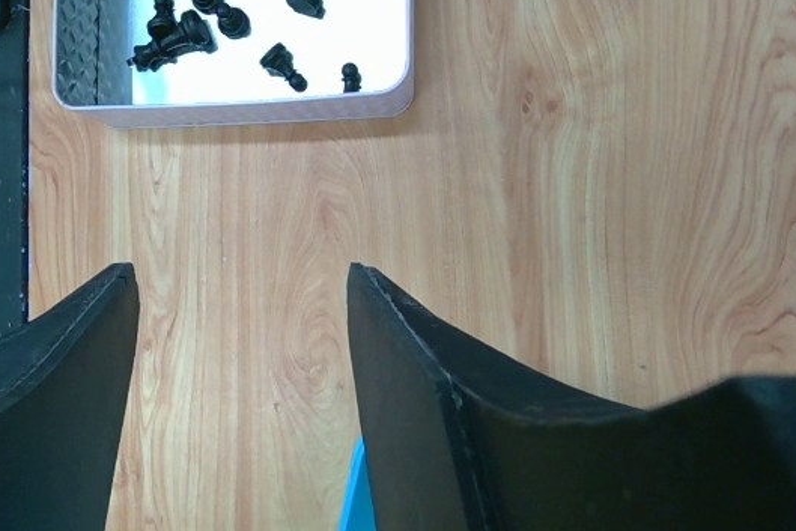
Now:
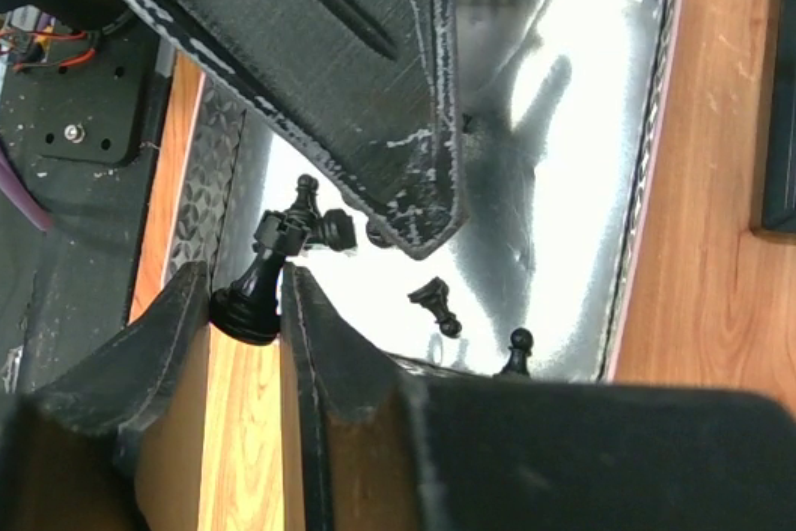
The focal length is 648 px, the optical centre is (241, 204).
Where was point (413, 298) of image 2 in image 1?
[263, 63]
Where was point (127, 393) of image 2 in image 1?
on the gripper
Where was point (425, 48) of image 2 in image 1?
moved
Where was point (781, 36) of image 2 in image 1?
out of view
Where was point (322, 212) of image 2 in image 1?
[179, 17]
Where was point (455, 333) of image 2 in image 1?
[301, 86]
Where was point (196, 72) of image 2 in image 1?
out of view
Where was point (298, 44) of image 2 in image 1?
out of view
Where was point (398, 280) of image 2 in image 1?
[250, 61]
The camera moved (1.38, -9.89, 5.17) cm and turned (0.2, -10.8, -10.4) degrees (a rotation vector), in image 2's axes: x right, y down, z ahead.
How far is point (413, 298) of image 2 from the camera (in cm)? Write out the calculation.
Match in image 1: (263, 63)
Lens distortion: small
Corrected for the turn = (263, 63) rotated by (-0.2, 10.8, 10.4) degrees = (413, 79)
Parallax in y = 79 - 298 = -219 px
Pixels from centre = 79 - 204 = -125 px
Depth = (focal length * move down - pixels from centre * move ahead) / parallax = (648 * (-9.89) - (-125) * 5.17) / (-219) = (-6408.72 - (-646.25)) / (-219) = -5762.47 / (-219) = 26.3 cm
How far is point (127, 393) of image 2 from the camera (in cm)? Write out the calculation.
Match in image 1: it moves with the camera, so can't triangulate
Estimated depth: about 7.6 cm
